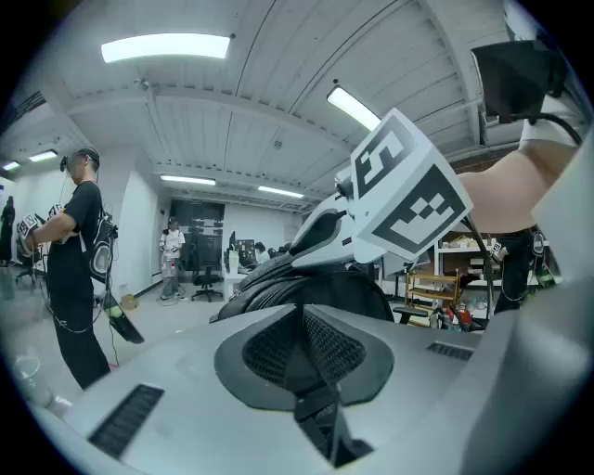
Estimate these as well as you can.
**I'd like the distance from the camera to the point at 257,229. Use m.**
4.41 m

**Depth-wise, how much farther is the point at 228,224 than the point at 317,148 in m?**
1.65 m

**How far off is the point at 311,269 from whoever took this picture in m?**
0.18 m

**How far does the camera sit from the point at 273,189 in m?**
3.25 m

